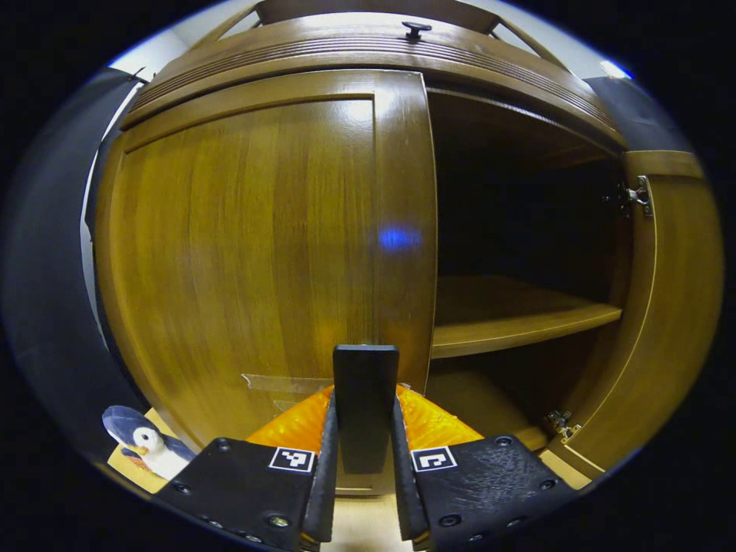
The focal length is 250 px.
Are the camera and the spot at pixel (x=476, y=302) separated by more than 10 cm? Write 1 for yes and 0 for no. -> 1
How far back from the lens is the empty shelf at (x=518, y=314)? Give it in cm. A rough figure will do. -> 19 cm.
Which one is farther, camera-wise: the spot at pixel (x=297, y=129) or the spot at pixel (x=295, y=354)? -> The spot at pixel (x=295, y=354).
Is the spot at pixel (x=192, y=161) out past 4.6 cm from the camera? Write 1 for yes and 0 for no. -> 1
